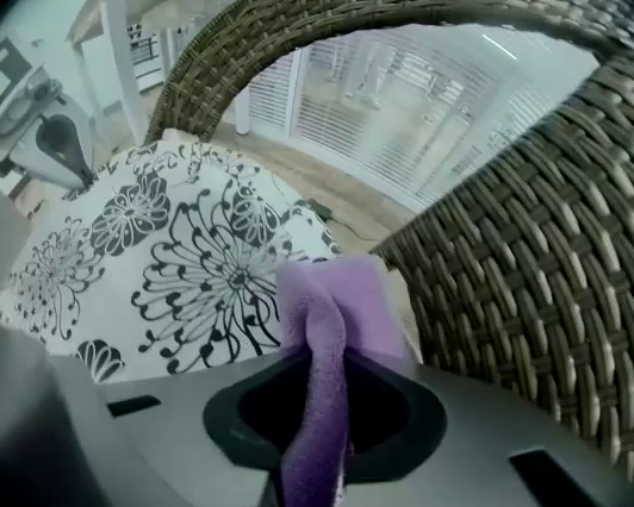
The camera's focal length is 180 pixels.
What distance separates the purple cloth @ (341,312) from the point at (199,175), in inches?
6.8 inches

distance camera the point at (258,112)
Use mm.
766 millimeters

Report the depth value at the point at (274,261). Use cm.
13.2 centimeters

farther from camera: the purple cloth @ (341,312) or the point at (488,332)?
the purple cloth @ (341,312)

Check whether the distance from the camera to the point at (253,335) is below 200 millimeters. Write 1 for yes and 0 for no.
1

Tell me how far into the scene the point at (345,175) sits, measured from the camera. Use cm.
79.7 centimeters

